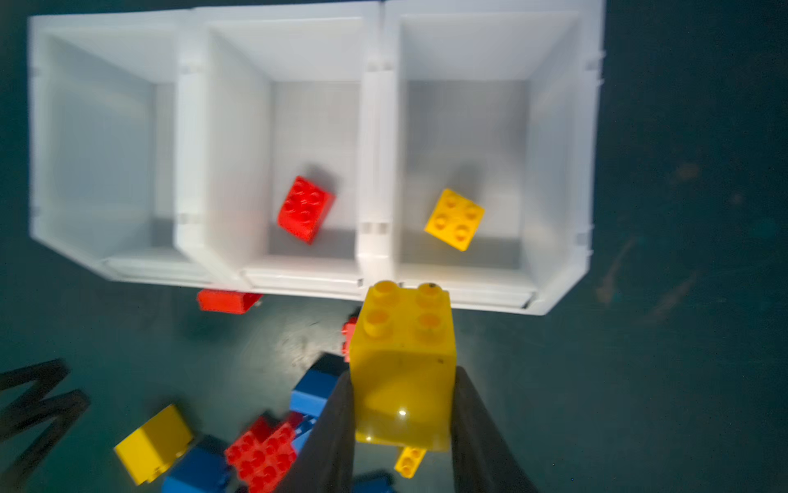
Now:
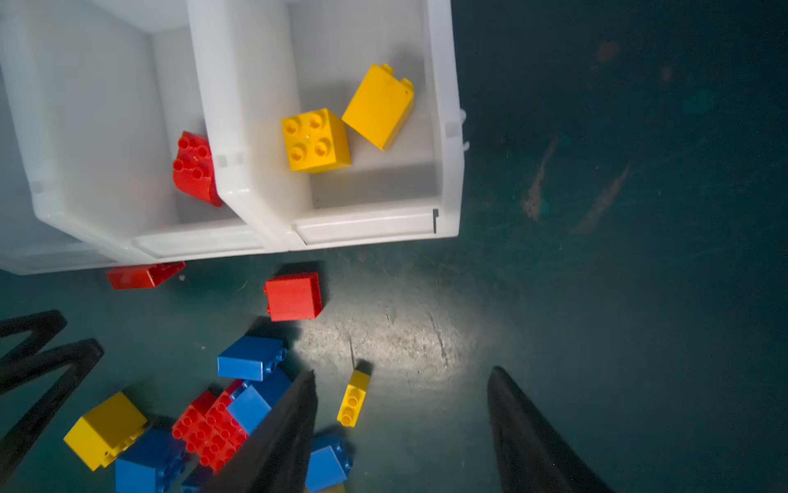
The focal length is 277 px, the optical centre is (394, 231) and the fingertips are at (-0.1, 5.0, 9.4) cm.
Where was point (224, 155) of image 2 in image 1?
[370, 223]
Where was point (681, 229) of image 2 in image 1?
[738, 337]
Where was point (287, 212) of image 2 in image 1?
[396, 272]
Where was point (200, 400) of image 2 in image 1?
[256, 427]
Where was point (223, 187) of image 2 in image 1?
[363, 249]
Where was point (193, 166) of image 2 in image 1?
[302, 209]
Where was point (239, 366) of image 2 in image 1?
[309, 402]
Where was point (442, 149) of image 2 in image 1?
[568, 252]
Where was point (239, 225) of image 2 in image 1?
[346, 274]
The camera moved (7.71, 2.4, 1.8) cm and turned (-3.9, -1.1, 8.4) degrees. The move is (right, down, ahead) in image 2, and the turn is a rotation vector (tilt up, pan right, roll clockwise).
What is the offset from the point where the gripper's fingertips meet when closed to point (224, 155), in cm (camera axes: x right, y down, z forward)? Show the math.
Match in image 1: (370, 223)
Lens distortion: small
Corrected for the turn = (370, 223) rotated by (3.9, 1.1, -8.4) degrees = (373, 207)
Shift in x = 373 − 224 = 149 px
Pixels from centre = 373 − 394 = -21 px
Depth = (focal length × move right − pixels from centre × move ahead) / shift = (277 × 7.71 − (-21) × 1.8) / 149 = (2135.67 − (-37.8)) / 149 = 2173.47 / 149 = 14.6 cm
Right of the camera ≈ -9.0 cm
Down from the camera ≈ -3.7 cm
Offset = (right, down, depth) − fingertips = (-9.0, -3.7, 14.6) − (-0.1, 5.0, 9.4) = (-8.9, -8.7, 5.2) cm
Between the fingers? no
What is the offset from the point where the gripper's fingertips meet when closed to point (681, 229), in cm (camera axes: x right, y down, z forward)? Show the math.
Match in image 1: (738, 337)
Lens distortion: small
Corrected for the turn = (738, 337) rotated by (3.9, 1.1, -8.4) degrees = (756, 267)
Shift in x = 756 − 681 = 75 px
Pixels from centre = 756 − 394 = 362 px
Depth = (focal length × move right − pixels from centre × move ahead) / shift = (277 × 7.71 − 362 × 1.8) / 75 = (2135.67 − 651.6) / 75 = 1484.07 / 75 = 19.8 cm
Right of the camera = (x − centre x) × depth / focal length = (681 − 394) × 19.8 / 277 = 20.5 cm
Down from the camera = (y − centre y) × depth / focal length = (229 − 231) × 19.8 / 277 = -0.1 cm
Offset = (right, down, depth) − fingertips = (20.5, -0.1, 19.8) − (-0.1, 5.0, 9.4) = (20.6, -5.1, 10.4) cm
Between the fingers? no
